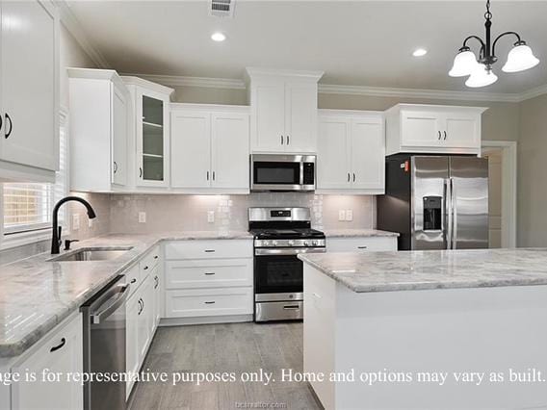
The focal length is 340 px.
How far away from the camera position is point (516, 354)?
1.79 metres

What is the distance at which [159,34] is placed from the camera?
2868mm

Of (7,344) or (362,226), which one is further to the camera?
(362,226)

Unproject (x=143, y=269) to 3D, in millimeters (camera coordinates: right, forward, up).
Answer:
(-946, 2460, -467)

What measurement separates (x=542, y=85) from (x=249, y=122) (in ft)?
11.8

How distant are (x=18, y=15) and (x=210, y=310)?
2800 millimetres

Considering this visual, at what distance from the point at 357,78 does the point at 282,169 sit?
55.1 inches

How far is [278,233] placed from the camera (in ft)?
11.8

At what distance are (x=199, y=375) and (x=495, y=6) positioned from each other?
11.1 feet

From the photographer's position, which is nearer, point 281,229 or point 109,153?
point 109,153

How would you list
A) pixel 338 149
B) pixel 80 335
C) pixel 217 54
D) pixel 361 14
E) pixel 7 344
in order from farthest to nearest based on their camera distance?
pixel 338 149
pixel 217 54
pixel 361 14
pixel 80 335
pixel 7 344

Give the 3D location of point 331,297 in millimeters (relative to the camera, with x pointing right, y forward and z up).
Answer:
(286, 1703, -460)

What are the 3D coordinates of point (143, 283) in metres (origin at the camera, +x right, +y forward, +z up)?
(-0.94, 2.44, -0.57)

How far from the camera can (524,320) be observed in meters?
1.78

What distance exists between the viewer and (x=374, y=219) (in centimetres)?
437

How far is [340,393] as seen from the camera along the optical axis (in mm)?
1673

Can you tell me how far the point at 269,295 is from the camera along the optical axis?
349cm

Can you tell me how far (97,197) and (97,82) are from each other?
3.97 feet

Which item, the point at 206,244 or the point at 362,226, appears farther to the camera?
the point at 362,226

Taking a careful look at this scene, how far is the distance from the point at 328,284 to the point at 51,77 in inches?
67.5

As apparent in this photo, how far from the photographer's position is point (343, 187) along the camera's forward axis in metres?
3.98

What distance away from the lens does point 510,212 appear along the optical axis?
4684 mm

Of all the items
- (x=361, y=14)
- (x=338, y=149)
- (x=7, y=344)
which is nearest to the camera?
(x=7, y=344)
